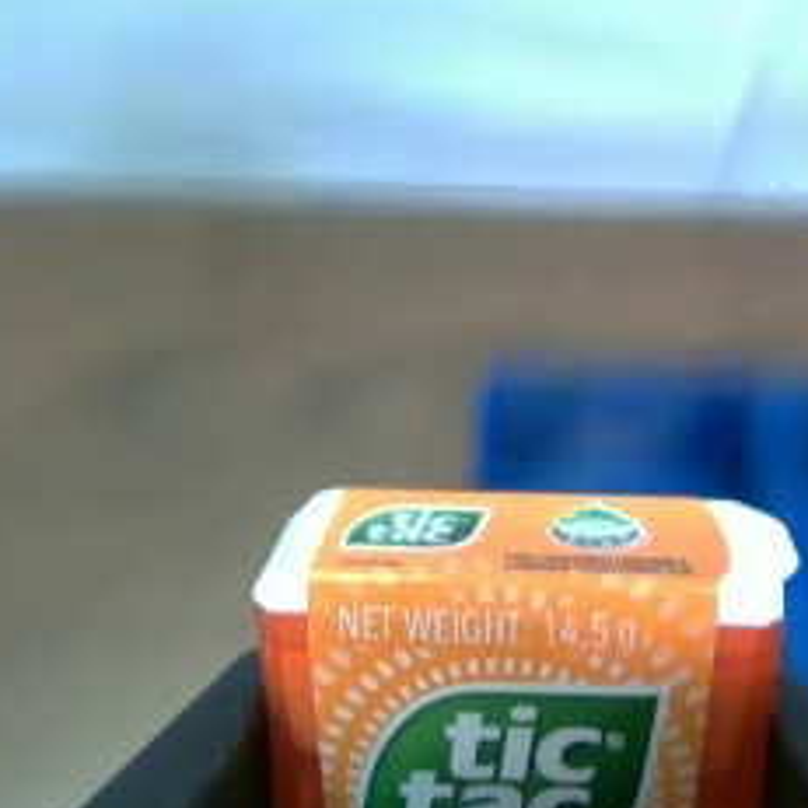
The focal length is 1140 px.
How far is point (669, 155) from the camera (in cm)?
46.5
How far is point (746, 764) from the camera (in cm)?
7.9
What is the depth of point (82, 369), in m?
0.463
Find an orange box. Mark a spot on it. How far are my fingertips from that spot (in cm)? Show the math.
Where the fingertips would meet: pixel (496, 731), depth ≈ 9.6 cm
Orange box: pixel (522, 641), depth ≈ 7.6 cm
Ahead = object depth - fingertip depth = 7.6 - 9.6 = -2.0 cm
Right of the fingertips ≈ 0.2 cm
Down from the fingertips ≈ -1.4 cm
Straight-line distance = √(ahead² + right² + down²) = √((-2.0)² + 0.2² + (-1.4)²) = 2.4 cm
